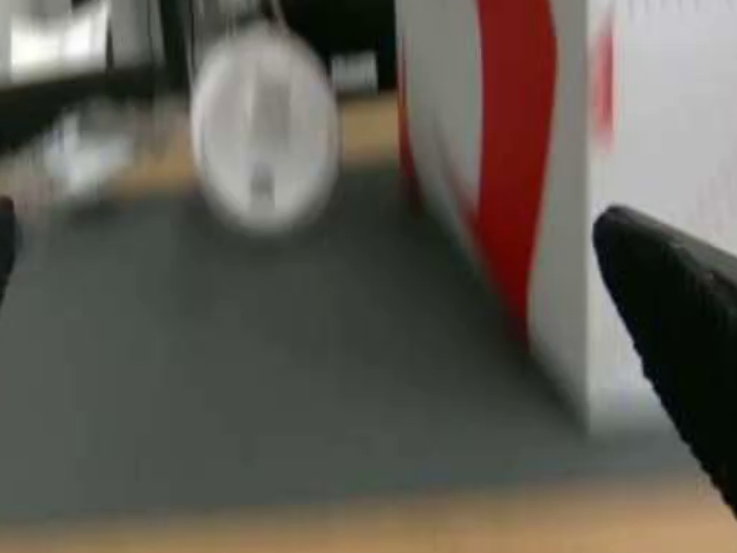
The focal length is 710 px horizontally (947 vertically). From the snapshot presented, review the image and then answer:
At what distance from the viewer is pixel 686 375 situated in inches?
4.35

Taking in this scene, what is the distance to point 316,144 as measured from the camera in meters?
0.434

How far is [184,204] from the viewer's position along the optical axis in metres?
0.509

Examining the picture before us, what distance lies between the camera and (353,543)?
9.62 inches

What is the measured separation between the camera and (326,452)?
28.1 centimetres

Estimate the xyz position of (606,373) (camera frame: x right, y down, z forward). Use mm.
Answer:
(87, 26, 288)

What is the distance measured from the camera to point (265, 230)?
45.3 cm

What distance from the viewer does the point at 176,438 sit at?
11.34 inches

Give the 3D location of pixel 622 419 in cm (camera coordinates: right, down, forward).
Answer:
(9.3, 3.9, 29.1)

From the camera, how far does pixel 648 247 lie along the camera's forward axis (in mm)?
116

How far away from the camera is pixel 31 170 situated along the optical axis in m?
0.559
